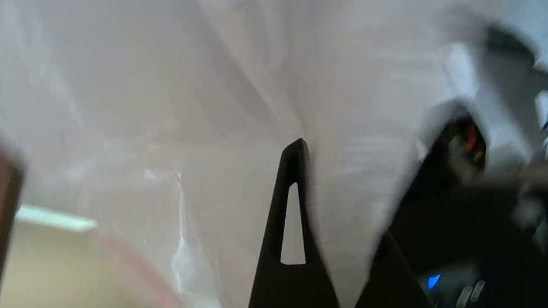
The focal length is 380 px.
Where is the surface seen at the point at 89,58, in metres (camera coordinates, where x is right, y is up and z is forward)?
(-0.310, 0.161, 0.635)

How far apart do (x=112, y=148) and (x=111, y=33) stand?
191 millimetres

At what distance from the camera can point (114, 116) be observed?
650 mm

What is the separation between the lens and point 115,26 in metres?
0.621

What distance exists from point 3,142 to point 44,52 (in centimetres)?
18.2

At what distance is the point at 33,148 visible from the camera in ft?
2.209

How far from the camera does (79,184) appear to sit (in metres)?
0.665

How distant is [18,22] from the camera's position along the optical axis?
56.1cm

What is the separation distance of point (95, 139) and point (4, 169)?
0.153 meters

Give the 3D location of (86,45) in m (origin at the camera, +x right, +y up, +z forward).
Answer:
(-0.312, 0.180, 0.630)

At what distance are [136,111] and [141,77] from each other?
0.189 ft

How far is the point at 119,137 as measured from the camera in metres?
0.647

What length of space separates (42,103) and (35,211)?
20.0 cm

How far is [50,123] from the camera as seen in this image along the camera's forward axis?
0.662m

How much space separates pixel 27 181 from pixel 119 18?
0.335 m

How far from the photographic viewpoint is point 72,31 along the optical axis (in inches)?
24.45

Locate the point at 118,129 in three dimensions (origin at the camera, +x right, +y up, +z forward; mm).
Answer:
(-270, 42, 650)

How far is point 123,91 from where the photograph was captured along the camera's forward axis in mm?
643
